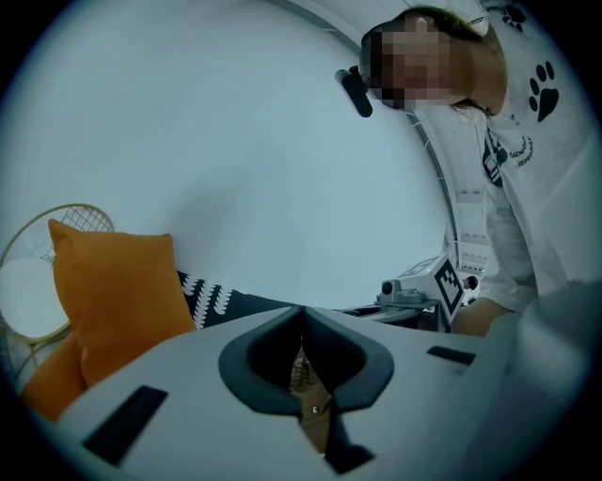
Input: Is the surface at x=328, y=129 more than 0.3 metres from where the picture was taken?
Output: Yes
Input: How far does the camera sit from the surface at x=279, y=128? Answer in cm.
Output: 61.3 centimetres
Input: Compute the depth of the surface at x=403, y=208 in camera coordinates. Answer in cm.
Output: 121.4 centimetres
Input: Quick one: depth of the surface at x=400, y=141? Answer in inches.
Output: 44.2 inches
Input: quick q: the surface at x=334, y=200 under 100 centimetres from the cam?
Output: Yes
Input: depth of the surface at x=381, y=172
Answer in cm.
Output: 100.7 centimetres
